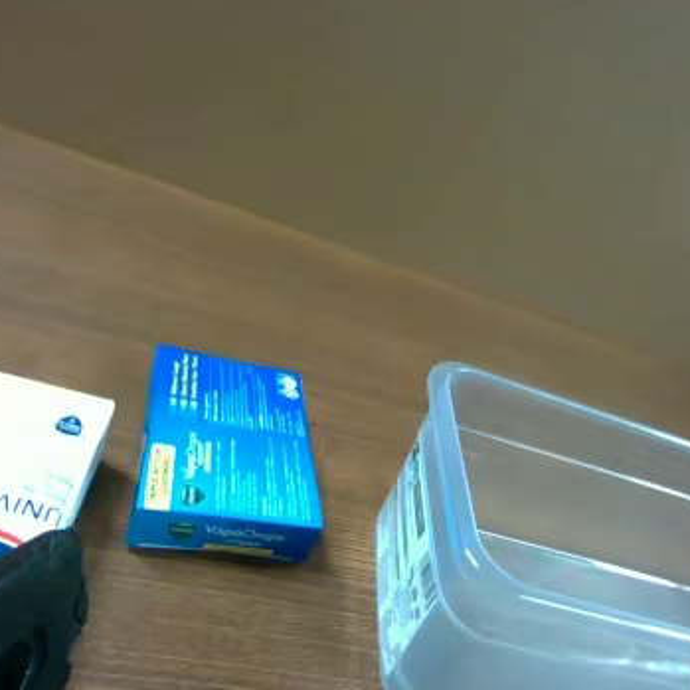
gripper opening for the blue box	7.9 centimeters
